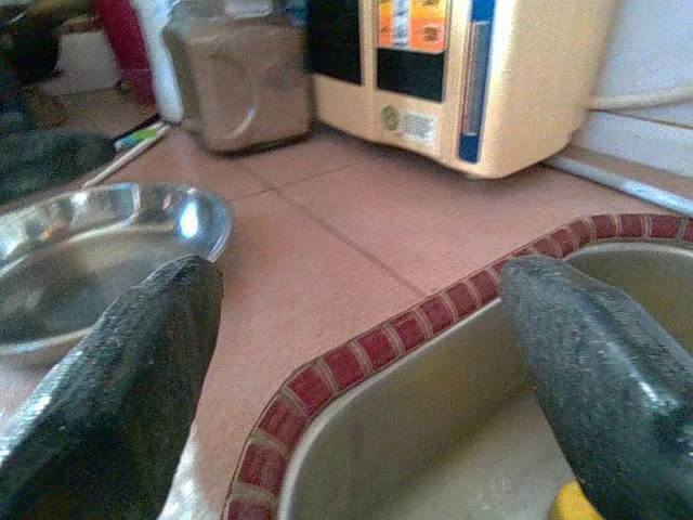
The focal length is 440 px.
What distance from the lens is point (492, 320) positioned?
25.0cm

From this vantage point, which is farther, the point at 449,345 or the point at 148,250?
the point at 148,250

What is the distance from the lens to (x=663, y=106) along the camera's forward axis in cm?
33.9

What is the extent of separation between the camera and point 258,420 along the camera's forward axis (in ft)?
0.570

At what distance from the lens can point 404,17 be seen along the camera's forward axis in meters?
0.304

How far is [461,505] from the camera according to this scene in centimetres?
28.6

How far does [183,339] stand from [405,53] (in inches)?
11.72

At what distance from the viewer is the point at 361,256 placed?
0.893 feet

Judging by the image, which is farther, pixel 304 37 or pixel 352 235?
pixel 304 37

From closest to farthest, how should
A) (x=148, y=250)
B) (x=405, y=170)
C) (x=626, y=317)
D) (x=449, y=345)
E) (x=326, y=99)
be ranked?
(x=626, y=317)
(x=449, y=345)
(x=148, y=250)
(x=405, y=170)
(x=326, y=99)

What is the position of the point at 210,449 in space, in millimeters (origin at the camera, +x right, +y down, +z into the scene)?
(-52, 77, 167)

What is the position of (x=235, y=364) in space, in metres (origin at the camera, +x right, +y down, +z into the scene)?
(-0.051, 0.053, 0.203)

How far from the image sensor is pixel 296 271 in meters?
0.261

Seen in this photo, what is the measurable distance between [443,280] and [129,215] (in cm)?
22.4

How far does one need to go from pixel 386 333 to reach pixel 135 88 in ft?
1.895

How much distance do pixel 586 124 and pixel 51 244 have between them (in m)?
0.444

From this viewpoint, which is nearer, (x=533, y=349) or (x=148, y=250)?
(x=533, y=349)

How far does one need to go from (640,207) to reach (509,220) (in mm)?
99

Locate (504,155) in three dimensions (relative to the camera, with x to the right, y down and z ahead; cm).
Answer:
(11.1, -6.8, 29.7)

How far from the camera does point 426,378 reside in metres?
0.231

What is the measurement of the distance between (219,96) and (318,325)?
0.841ft

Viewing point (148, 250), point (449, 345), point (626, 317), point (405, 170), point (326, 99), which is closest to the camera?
point (626, 317)

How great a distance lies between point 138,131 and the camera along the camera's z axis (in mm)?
490
